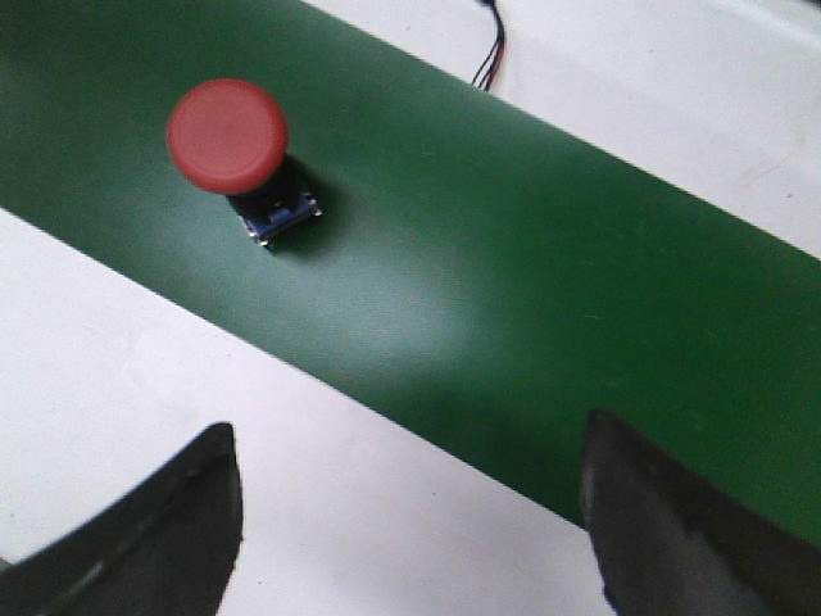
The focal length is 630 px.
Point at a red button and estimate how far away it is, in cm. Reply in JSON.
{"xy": [226, 135], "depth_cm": 18.8}
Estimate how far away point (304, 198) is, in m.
0.259
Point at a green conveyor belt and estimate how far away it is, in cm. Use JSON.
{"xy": [494, 282], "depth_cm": 27.0}
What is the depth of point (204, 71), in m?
0.285
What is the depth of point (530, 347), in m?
0.266
